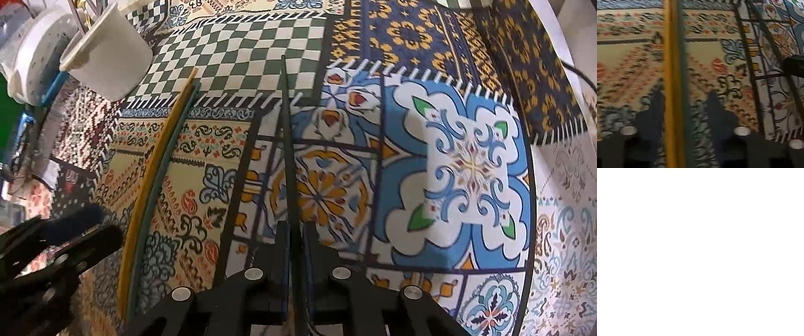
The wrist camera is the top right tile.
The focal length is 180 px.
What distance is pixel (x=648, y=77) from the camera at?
I'd say 14.8 centimeters.
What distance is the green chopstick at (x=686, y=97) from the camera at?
I'd say 15.2 centimeters.
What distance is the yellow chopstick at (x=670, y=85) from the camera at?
I'd say 15.0 centimeters.
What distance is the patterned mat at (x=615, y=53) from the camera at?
I'd say 14.3 centimeters.
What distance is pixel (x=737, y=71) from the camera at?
I'd say 17.4 centimeters.
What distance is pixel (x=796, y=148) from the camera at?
I'd say 7.2 centimeters.
